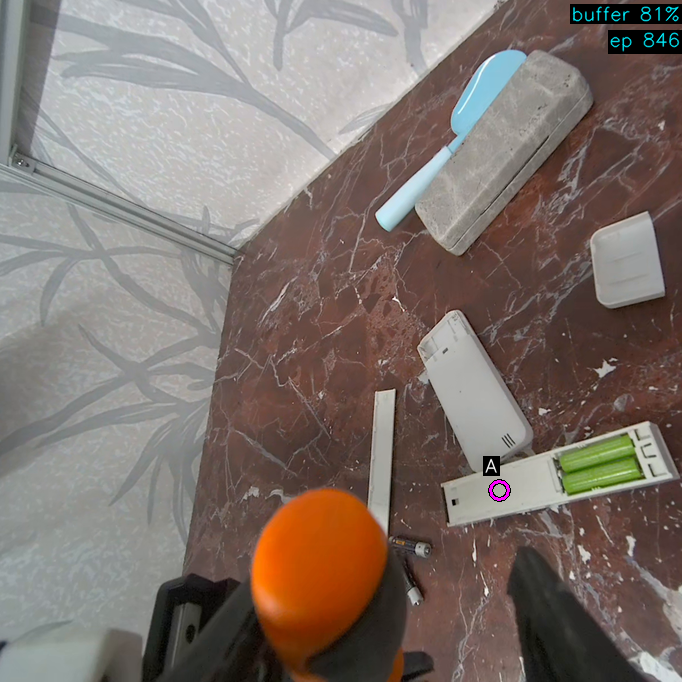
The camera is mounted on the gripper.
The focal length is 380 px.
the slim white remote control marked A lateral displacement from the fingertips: right by 7.4 cm
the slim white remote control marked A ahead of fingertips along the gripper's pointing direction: 13.3 cm
